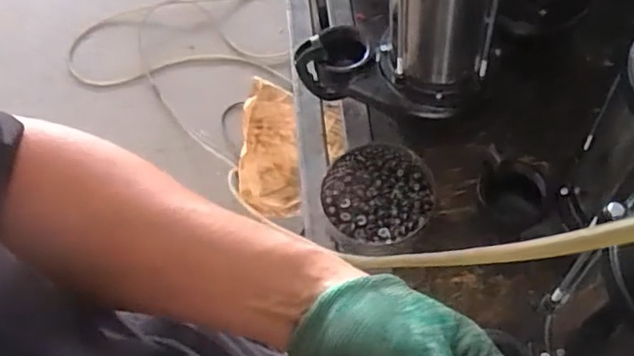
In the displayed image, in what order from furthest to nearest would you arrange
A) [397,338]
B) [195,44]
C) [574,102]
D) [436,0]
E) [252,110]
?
1. [195,44]
2. [252,110]
3. [574,102]
4. [436,0]
5. [397,338]

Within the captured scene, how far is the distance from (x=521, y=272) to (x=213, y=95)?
1433mm

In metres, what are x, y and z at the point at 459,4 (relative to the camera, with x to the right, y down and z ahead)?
(0.140, -0.169, 0.570)

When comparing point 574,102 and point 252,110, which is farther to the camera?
point 252,110

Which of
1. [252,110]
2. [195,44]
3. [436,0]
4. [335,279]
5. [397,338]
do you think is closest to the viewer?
[397,338]

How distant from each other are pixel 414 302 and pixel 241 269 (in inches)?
4.17

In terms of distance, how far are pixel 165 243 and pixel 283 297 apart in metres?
0.077

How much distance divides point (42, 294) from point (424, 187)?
506mm

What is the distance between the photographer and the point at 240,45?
1.990 m

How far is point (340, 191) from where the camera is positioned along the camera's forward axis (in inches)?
28.05

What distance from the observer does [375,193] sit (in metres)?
0.718

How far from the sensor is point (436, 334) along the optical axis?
314 millimetres

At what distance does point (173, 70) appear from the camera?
1.957 meters

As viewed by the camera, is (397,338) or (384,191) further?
(384,191)

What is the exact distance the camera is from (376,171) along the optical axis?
72.2 cm

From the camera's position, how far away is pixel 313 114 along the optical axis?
2.671ft

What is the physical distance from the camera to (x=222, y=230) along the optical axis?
1.216 ft

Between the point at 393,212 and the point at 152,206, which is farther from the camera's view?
the point at 393,212

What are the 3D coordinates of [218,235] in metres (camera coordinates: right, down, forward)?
(-0.059, 0.035, 0.368)

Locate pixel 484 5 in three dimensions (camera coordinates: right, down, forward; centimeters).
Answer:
(16.7, -17.0, 57.7)

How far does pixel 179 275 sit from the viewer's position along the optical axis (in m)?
0.362

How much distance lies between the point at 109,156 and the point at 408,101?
400 mm

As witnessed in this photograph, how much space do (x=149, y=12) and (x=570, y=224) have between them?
1822 mm
